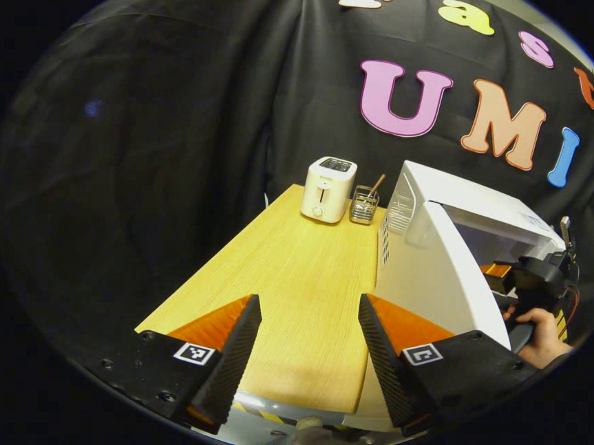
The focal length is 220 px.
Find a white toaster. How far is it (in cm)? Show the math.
Location: (327, 189)
Endpoints: (305, 184), (349, 195)
Span in pixels = √((349 − 305)² + (195 − 184)²) = 45 px
Physical span ≈ 12.5 cm
Distance from the camera = focal length × physical span ÷ span in pixels = 220 × 12.5 ÷ 45 = 61.1 cm
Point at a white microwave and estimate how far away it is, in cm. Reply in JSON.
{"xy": [464, 204], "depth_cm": 29.2}
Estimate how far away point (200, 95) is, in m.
0.45
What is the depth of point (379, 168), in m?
0.78
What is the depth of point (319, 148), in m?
0.80
